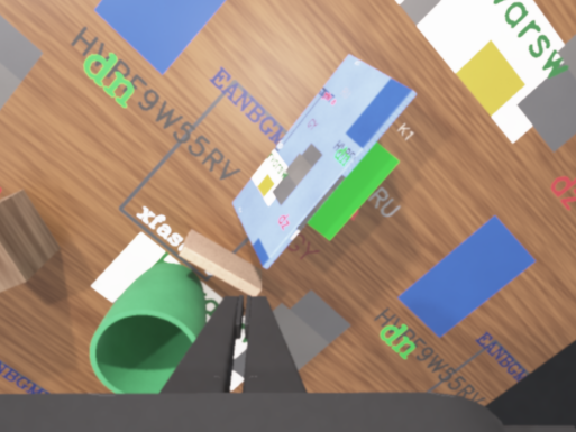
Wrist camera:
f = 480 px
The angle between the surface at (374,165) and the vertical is 90°.
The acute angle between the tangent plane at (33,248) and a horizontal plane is 90°.
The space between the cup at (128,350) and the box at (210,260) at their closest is 14mm.
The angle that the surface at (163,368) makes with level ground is 87°.
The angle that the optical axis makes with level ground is 71°.
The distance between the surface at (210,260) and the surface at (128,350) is 78mm.
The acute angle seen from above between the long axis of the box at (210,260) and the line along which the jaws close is 34°.
